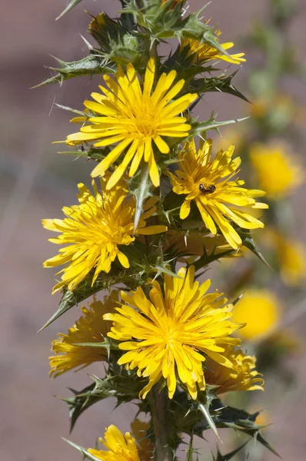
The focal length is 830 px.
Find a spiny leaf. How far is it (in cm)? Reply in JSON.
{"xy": [217, 416], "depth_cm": 22.7}
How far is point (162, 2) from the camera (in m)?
0.21
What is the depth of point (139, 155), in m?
0.20
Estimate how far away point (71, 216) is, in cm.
21.8
